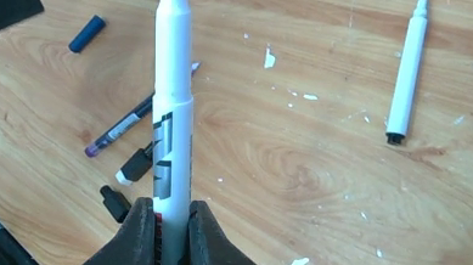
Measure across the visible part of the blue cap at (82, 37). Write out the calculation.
True size ≈ 4.1 cm
Edges: (70, 50), (101, 19)
Apparent size = √((101 − 70)² + (50 − 19)²) = 44 px
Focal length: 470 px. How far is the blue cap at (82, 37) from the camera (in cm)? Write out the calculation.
Depth = focal length × true size ÷ apparent size = 470 × 4.1 ÷ 44 = 43.8 cm
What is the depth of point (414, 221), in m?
0.240
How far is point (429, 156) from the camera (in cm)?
24.3
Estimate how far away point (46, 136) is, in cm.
43.9
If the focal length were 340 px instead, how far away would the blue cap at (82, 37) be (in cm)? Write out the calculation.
Depth = focal length × true size ÷ apparent size = 340 × 4.1 ÷ 44 = 31.7 cm
